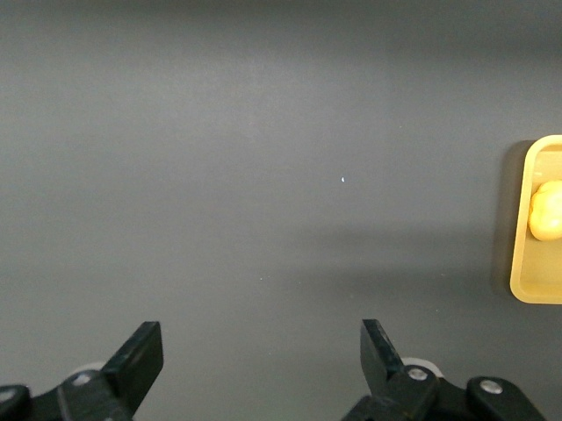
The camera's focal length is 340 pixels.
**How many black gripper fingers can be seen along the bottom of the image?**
Two

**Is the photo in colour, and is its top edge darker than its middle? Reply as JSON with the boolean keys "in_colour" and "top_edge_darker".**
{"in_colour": true, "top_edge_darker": true}

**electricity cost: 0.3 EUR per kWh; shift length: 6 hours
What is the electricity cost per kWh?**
0.3 EUR

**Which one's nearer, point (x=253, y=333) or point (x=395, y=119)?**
Point (x=395, y=119).

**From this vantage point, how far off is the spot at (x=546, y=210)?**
51.2 cm.

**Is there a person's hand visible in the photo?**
No, there isn't.

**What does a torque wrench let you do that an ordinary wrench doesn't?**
It lets you tighten a bolt or nut to a specific torque.

